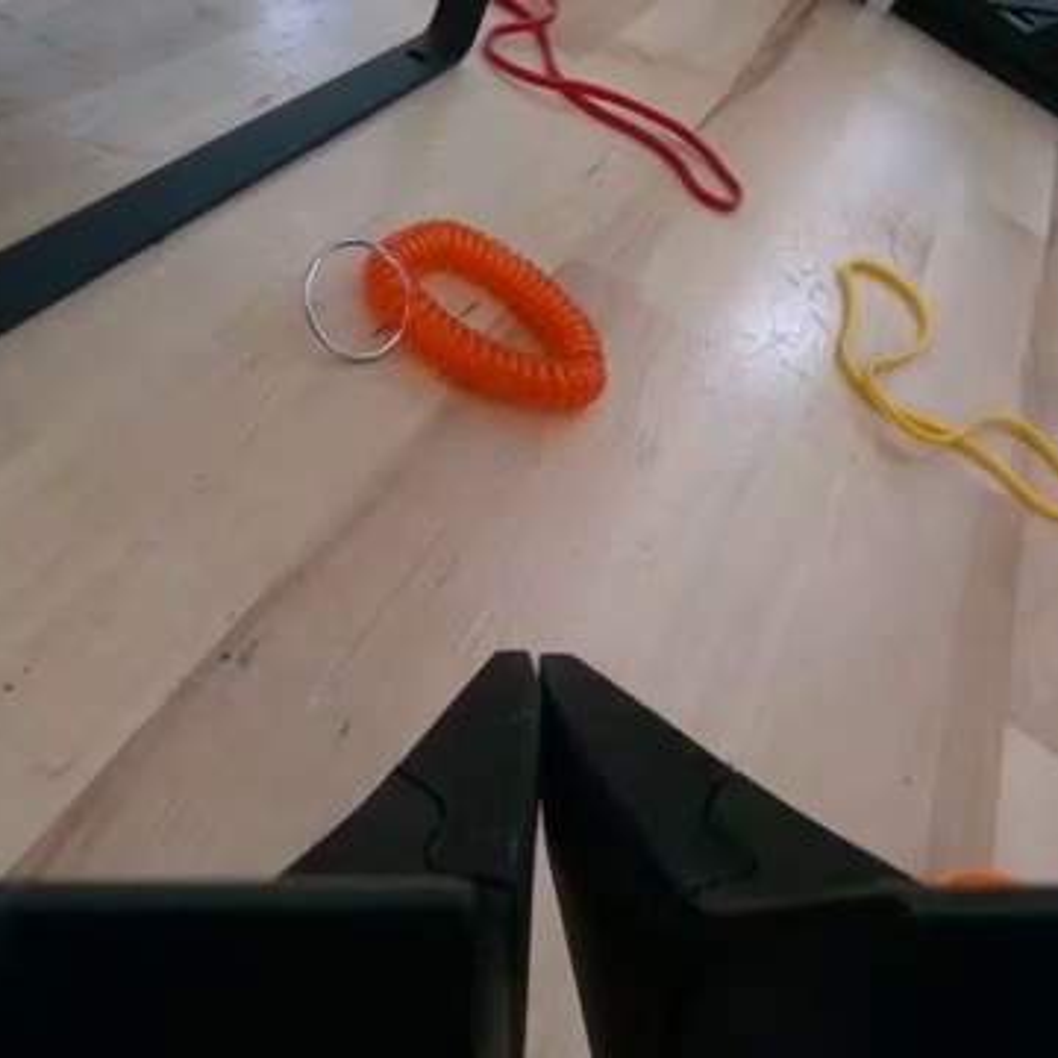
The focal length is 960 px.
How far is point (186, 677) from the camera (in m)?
0.14
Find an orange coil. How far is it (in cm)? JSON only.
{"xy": [553, 383], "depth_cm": 20.6}
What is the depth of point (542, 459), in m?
0.20
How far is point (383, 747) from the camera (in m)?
0.15
